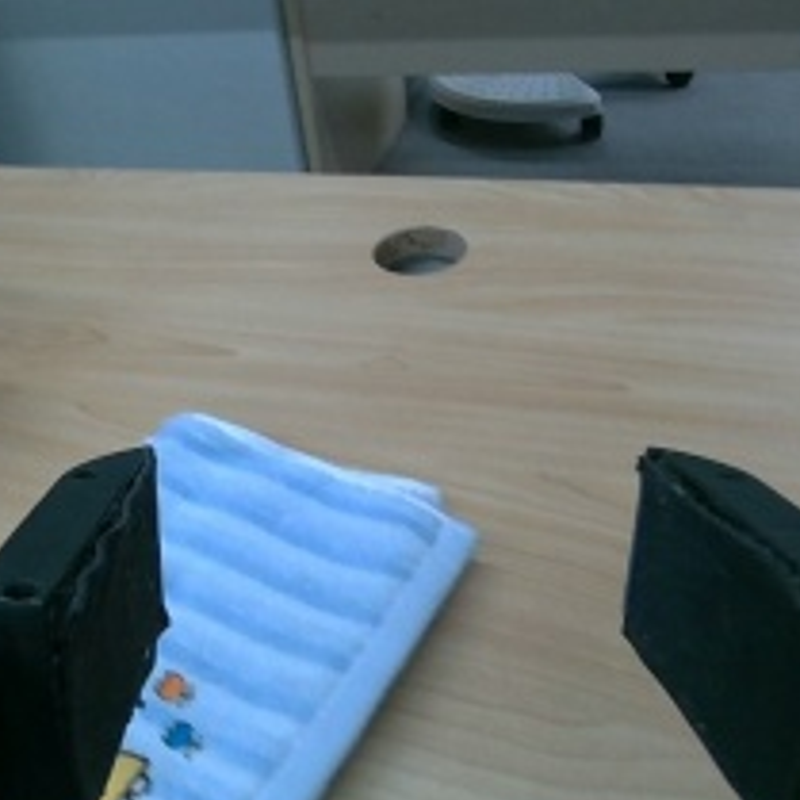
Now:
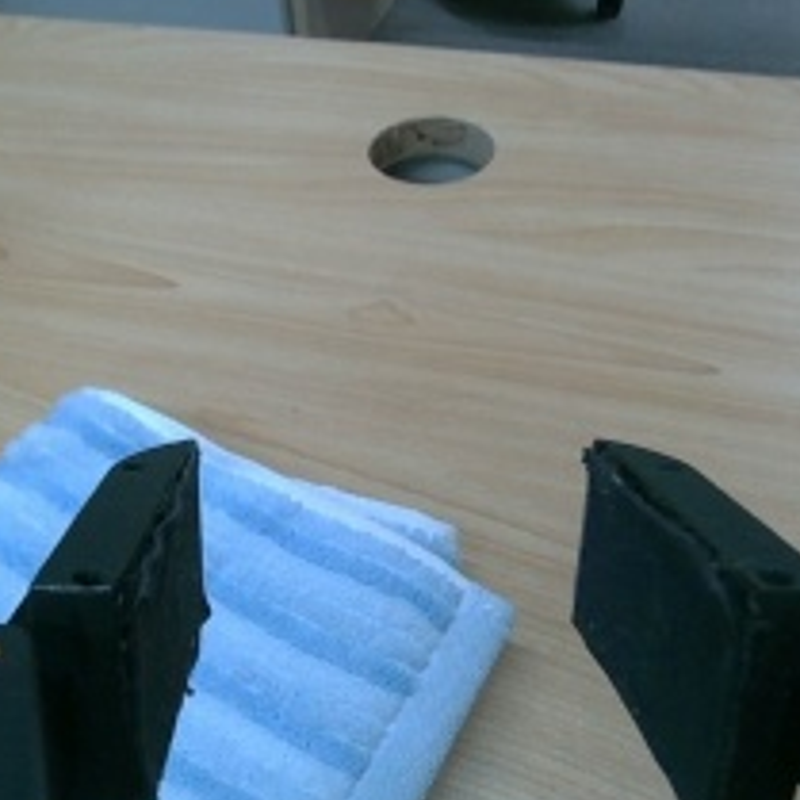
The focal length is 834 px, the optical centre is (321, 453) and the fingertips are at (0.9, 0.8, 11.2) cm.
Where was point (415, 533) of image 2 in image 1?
[411, 490]
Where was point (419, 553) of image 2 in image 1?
[413, 501]
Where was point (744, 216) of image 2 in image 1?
[651, 284]
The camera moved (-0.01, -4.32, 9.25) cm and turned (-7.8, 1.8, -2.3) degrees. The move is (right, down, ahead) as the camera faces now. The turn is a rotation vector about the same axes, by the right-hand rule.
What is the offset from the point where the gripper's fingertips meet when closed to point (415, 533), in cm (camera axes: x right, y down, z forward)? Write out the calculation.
Same point in image 1: (411, 490)
Lens distortion: small
With the camera's turn undone = (411, 490) rotated by (7.8, -1.8, 2.3) degrees = (385, 379)
Parallax in y = 379 - 533 = -154 px
Pixels from centre = 379 - 453 = -74 px
Depth = (focal length * move down - pixels from centre * move ahead) / parallax = (834 * (-4.32) - (-74) * 9.25) / (-154) = (-3602.88 - (-684.5)) / (-154) = -2918.38 / (-154) = 19.0 cm
Right of the camera = (x - centre x) * depth / focal length = (415 - 321) * 19.0 / 834 = 2.1 cm
Down from the camera = (y - centre y) * depth / focal length = (533 - 453) * 19.0 / 834 = 1.8 cm
Offset = (right, down, depth) - fingertips = (2.1, 1.8, 19.0) - (0.9, 0.8, 11.2) = (1.2, 1.0, 7.8) cm
If I closed now, would that point be between the fingertips? no
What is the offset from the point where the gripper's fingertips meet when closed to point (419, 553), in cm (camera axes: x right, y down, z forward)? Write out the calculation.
Same point in image 1: (413, 501)
Lens distortion: small
With the camera's turn undone = (413, 501) rotated by (7.8, -1.8, 2.3) degrees = (387, 390)
Parallax in y = 390 - 553 = -163 px
Pixels from centre = 390 - 453 = -63 px
Depth = (focal length * move down - pixels from centre * move ahead) / parallax = (834 * (-4.32) - (-63) * 9.25) / (-163) = (-3602.88 - (-582.75)) / (-163) = -3020.13 / (-163) = 18.5 cm
Right of the camera = (x - centre x) * depth / focal length = (419 - 321) * 18.5 / 834 = 2.2 cm
Down from the camera = (y - centre y) * depth / focal length = (553 - 453) * 18.5 / 834 = 2.2 cm
Offset = (right, down, depth) - fingertips = (2.2, 2.2, 18.5) - (0.9, 0.8, 11.2) = (1.3, 1.4, 7.3) cm
If I closed now, would that point be between the fingertips? no
